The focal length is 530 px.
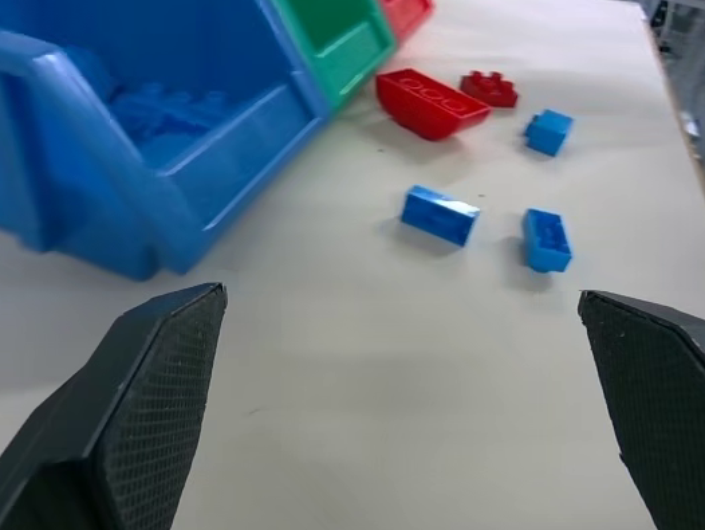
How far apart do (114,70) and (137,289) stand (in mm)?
138

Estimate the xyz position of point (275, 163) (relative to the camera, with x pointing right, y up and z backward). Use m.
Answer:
(-0.029, 0.039, -0.204)

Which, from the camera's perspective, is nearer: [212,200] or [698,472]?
[698,472]

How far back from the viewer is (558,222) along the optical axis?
0.237 meters

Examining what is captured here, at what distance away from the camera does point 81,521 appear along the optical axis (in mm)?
59

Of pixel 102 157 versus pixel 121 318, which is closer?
pixel 121 318

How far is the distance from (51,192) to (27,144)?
0.017 metres

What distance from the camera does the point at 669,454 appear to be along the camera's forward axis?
0.235 ft

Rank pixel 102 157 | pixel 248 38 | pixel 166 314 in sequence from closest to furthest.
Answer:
pixel 166 314 < pixel 102 157 < pixel 248 38

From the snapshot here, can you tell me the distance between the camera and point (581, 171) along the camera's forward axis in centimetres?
30.2

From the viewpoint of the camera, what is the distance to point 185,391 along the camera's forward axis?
0.081 m

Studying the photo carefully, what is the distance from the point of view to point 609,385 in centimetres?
9.0

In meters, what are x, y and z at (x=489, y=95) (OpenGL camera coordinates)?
(0.093, 0.115, -0.357)

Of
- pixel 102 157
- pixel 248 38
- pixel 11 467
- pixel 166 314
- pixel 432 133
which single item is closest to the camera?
pixel 11 467

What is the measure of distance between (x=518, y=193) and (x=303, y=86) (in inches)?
4.89

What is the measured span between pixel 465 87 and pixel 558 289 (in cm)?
19.7

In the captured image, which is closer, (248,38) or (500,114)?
(248,38)

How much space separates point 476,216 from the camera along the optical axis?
0.751 ft

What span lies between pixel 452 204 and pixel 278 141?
7.9cm

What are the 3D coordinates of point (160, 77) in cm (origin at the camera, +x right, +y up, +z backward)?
(-9.1, 8.9, -25.3)

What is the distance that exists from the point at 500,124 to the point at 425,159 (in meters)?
0.080

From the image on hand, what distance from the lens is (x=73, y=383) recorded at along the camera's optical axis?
65 mm

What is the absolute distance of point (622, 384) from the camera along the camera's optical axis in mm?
85
